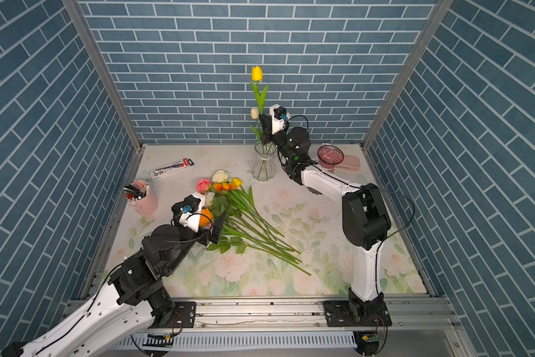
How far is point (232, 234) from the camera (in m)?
0.912
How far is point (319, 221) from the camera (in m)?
0.968
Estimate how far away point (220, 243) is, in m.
0.885
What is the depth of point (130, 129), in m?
1.163
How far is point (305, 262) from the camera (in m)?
0.865
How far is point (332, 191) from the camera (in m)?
0.611
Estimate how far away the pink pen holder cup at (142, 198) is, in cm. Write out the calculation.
Physical span ≈ 9.9 cm
Edges: (132, 206), (153, 189)
Span in pixels = √((153 − 132)² + (206 − 189)²) = 27 px
Focal length ≈ 240 px
Distance from the camera = focal length × physical span ÷ span in pixels = 240 × 9.9 ÷ 27 = 88.0 cm
